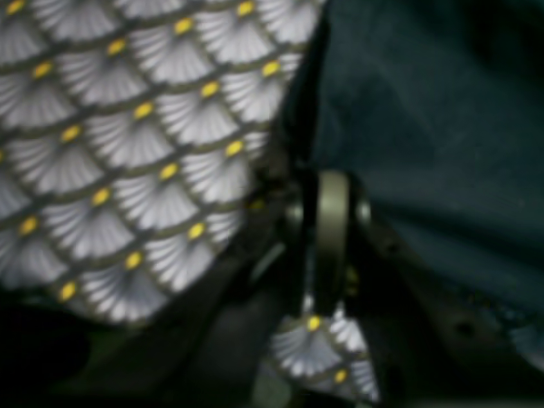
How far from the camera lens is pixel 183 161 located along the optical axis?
15.0cm

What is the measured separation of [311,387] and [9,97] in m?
0.166

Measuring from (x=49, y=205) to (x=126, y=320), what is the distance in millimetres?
52

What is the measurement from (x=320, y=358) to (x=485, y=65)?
0.160 metres

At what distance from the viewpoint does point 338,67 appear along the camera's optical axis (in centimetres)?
15.2

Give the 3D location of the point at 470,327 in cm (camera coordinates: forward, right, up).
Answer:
(5.7, 3.5, -2.2)

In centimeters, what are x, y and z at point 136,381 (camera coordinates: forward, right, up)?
(5.4, -2.0, -2.6)

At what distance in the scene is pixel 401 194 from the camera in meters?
0.154

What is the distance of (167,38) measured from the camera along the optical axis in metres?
0.151

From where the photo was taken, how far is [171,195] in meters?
0.148

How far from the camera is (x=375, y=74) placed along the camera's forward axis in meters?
0.156

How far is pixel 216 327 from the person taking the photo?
0.065 m

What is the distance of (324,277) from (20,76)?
136mm

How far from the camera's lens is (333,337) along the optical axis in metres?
0.148
